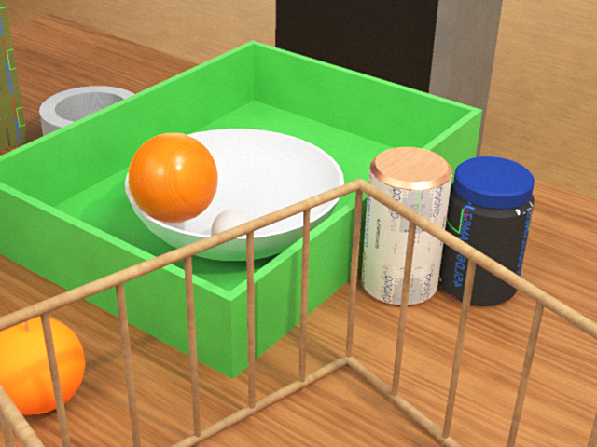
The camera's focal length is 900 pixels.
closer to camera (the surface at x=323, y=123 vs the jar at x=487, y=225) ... The jar at x=487, y=225.
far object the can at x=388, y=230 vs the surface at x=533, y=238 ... The surface at x=533, y=238.
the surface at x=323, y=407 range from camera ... 65.7 centimeters.
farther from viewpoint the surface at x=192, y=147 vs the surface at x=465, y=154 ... The surface at x=465, y=154.
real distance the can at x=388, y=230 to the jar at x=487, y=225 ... 7.8 centimeters.
